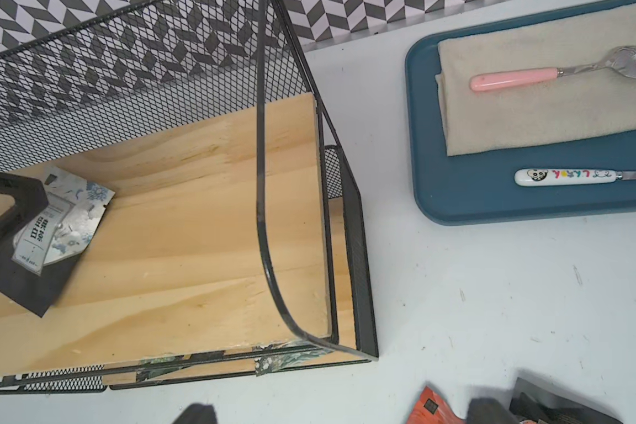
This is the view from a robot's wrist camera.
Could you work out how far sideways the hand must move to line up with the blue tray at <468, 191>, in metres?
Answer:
Right: 0.155 m
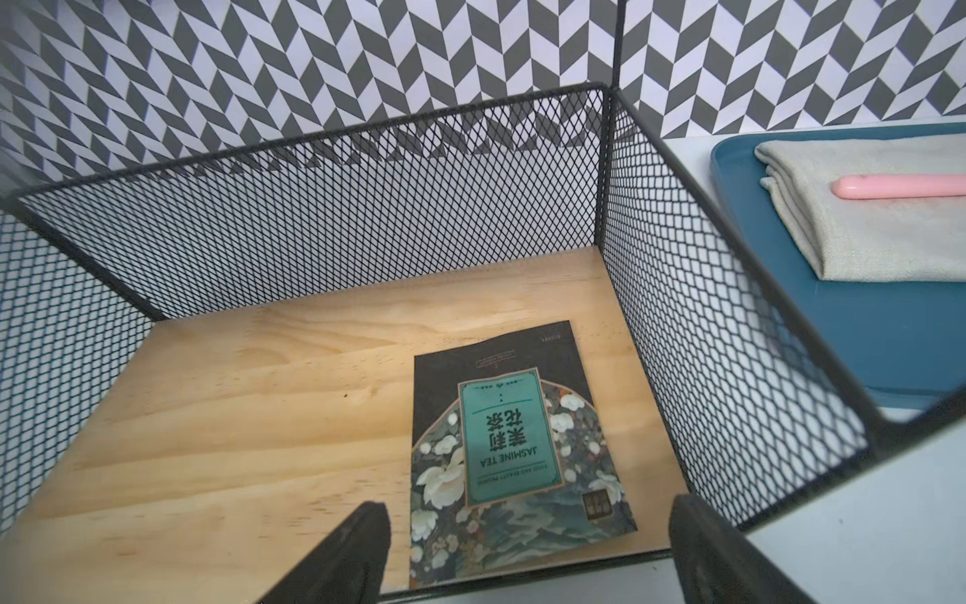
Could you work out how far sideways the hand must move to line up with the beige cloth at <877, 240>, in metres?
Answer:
Right: 0.217 m
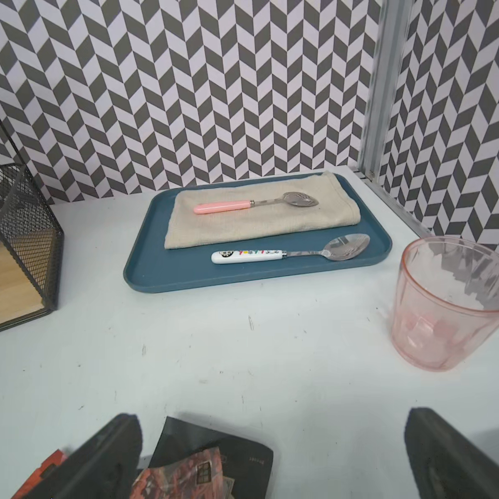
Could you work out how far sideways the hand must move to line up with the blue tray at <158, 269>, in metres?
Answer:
Left: 0.108 m
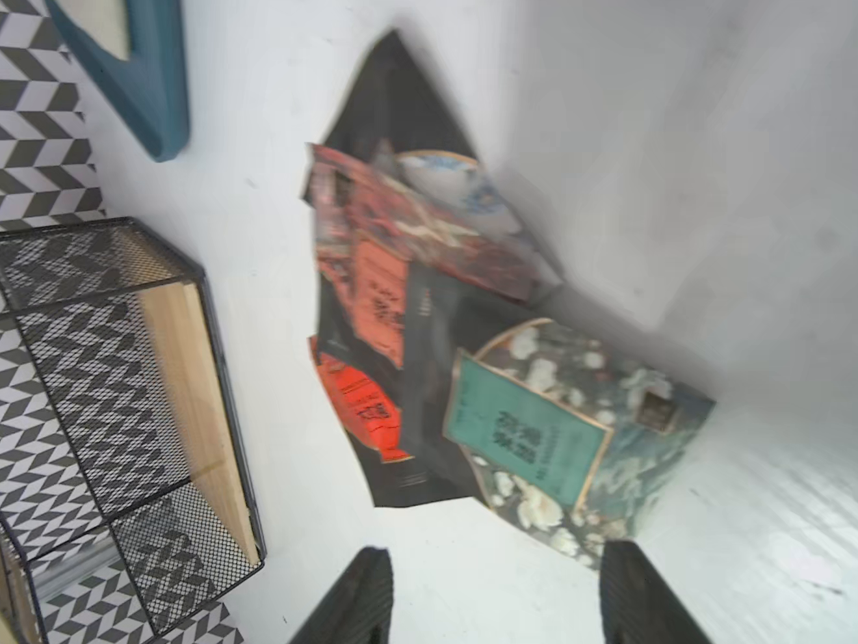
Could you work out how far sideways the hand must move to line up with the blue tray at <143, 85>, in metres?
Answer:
Left: 0.193 m
